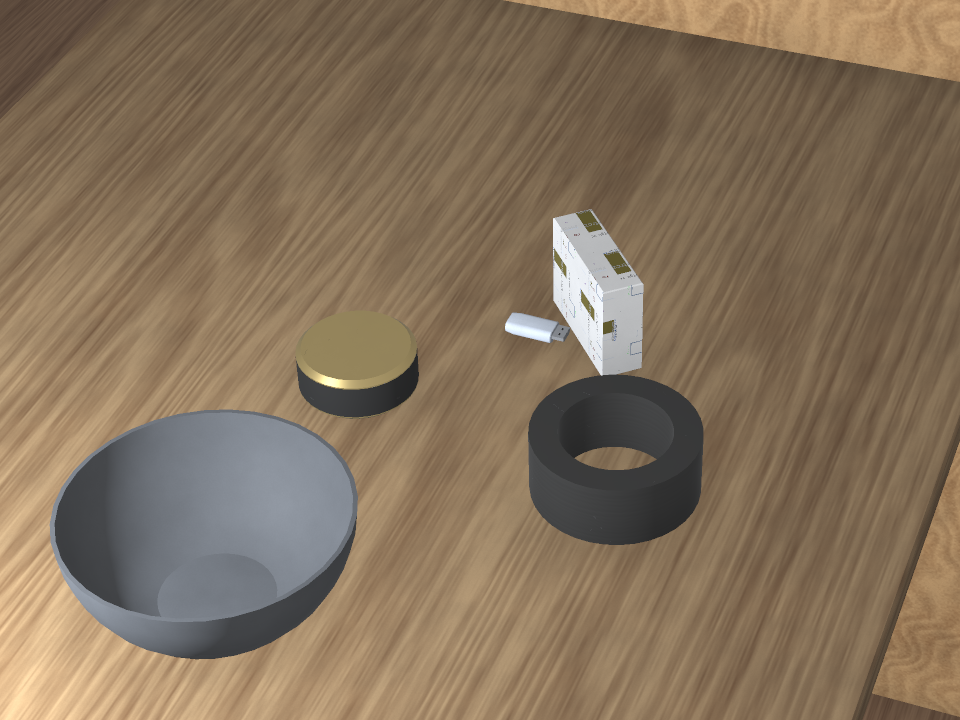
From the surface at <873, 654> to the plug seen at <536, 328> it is 0.4 m.
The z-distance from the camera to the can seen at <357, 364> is 1.5 m.
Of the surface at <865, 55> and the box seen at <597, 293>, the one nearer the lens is the box seen at <597, 293>.
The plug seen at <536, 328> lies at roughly 1.6 m from the camera.
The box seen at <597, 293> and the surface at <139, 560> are 0.4 m apart.
